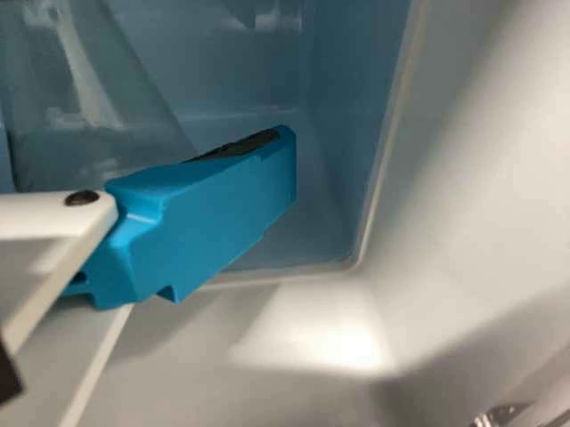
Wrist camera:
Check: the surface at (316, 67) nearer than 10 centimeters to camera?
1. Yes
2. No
2
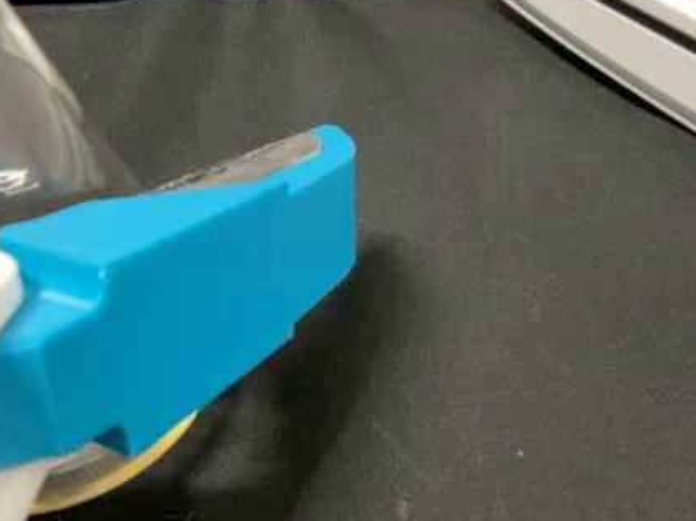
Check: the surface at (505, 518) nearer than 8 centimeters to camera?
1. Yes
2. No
2
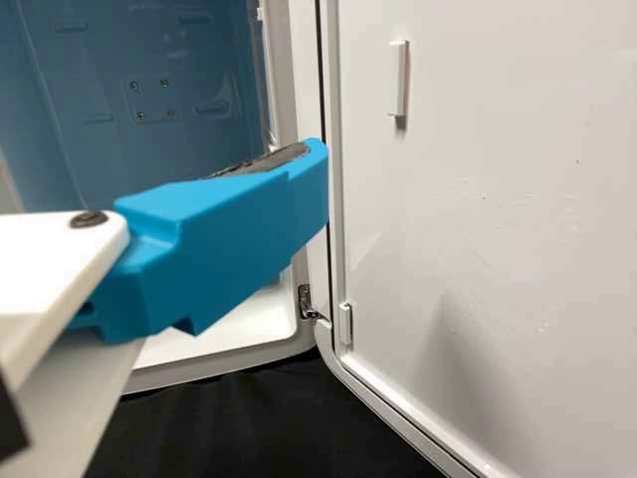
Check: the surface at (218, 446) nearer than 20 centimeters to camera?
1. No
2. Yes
1
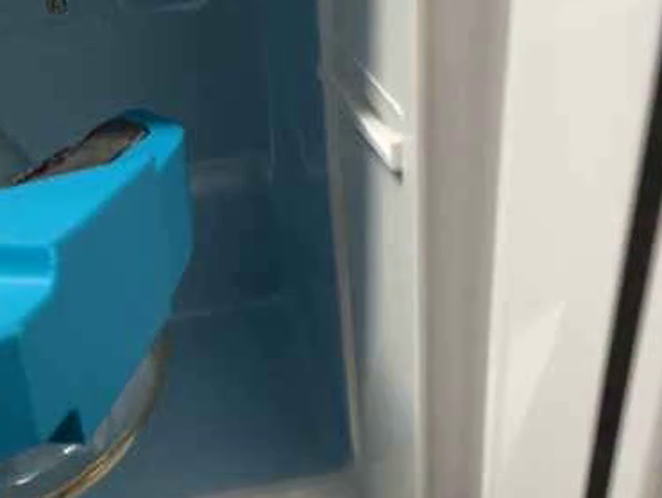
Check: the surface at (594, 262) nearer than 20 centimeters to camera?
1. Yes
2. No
1
